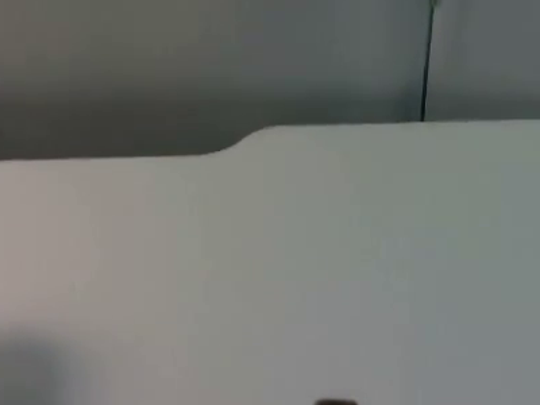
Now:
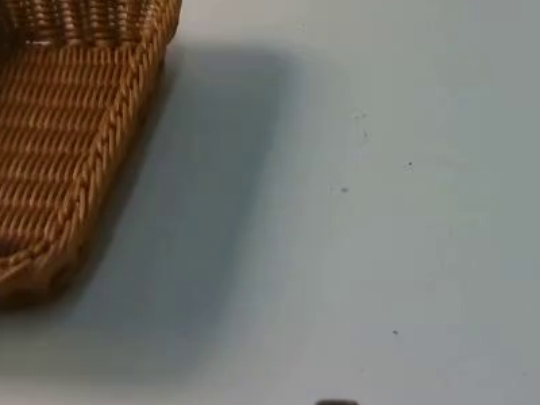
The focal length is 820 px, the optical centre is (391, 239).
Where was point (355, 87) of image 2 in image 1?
[148, 391]
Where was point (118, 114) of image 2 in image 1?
out of view
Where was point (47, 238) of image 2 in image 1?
out of view
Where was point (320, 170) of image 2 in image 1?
out of view
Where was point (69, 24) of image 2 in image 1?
out of view
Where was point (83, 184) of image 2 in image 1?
out of view
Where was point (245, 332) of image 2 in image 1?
out of view
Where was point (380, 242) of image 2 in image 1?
out of view
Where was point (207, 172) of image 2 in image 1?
out of view
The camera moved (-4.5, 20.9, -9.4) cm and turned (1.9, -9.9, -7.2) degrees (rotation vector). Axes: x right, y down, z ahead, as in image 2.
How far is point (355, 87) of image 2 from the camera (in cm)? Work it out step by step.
In image 1: (148, 391)
Lens distortion: small
Without the rotation = (148, 391) rotated by (-1.9, 9.9, 7.2) degrees = (277, 391)
Parallax in y = 391 - 87 = 304 px
Pixels from centre = 391 - 239 = 152 px
Depth = (focal length * move down - pixels from centre * move ahead) / parallax = (820 * 20.9 - 152 * (-9.4)) / 304 = (17138 - (-1428.8)) / 304 = 18566.8 / 304 = 61.1 cm
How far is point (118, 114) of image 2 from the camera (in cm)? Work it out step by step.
In image 1: out of view, so can't triangulate
Depth ~ 50.5 cm
